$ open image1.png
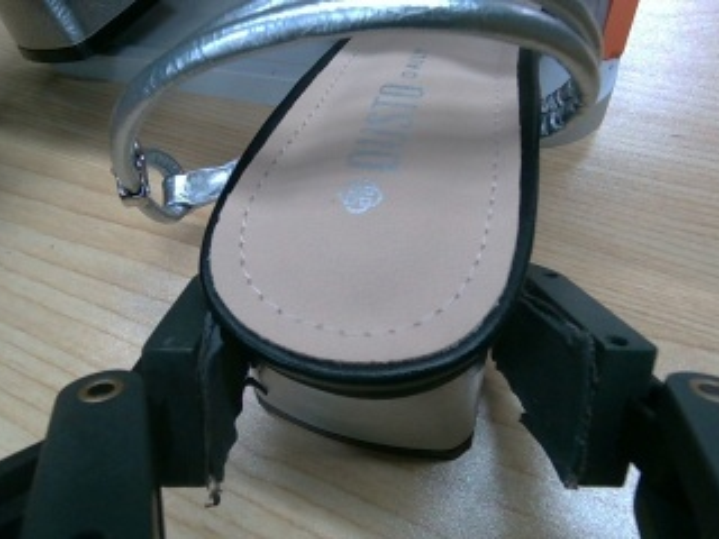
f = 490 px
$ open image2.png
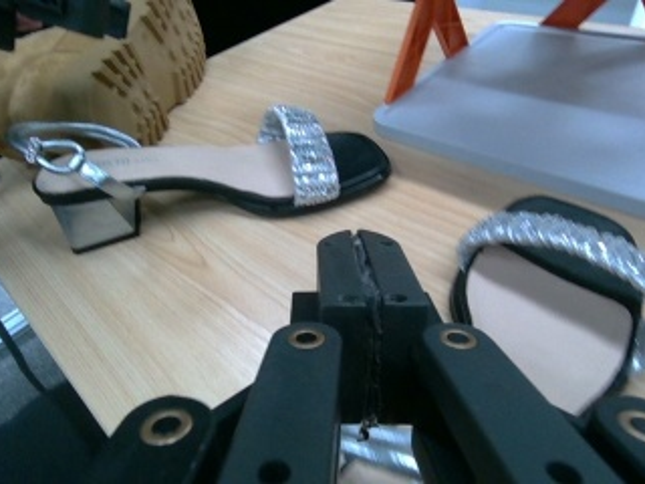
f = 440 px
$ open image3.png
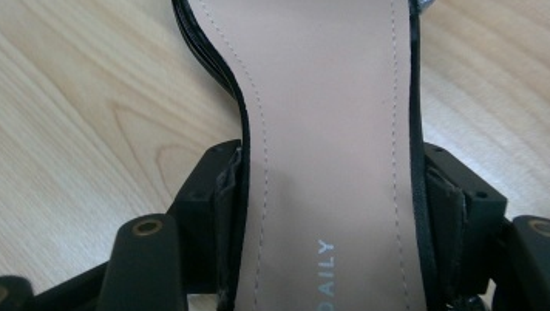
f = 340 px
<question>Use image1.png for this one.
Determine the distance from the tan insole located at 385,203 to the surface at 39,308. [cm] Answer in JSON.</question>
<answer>{"result_cm": 11.7}</answer>
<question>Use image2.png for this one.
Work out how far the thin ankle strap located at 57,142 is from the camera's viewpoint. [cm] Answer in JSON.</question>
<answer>{"result_cm": 25.8}</answer>
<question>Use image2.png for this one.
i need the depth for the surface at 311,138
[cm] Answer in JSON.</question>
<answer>{"result_cm": 30.3}</answer>
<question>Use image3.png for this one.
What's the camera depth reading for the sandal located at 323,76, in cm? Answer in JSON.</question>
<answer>{"result_cm": 8.7}</answer>
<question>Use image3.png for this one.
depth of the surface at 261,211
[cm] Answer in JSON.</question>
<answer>{"result_cm": 7.8}</answer>
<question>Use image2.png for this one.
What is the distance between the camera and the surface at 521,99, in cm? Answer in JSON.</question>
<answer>{"result_cm": 36.9}</answer>
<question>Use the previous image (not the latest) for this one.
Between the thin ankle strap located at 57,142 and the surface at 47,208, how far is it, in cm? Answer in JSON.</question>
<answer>{"result_cm": 12.2}</answer>
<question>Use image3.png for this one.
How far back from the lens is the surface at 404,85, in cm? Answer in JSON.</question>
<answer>{"result_cm": 8.4}</answer>
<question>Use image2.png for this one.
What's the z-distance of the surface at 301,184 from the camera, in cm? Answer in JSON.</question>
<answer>{"result_cm": 28.9}</answer>
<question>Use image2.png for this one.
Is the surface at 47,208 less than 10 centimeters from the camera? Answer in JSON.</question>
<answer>{"result": false}</answer>
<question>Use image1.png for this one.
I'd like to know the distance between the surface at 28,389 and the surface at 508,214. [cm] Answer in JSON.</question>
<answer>{"result_cm": 12.9}</answer>
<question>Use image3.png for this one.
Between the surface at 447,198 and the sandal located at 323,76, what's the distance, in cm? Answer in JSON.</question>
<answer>{"result_cm": 4.2}</answer>
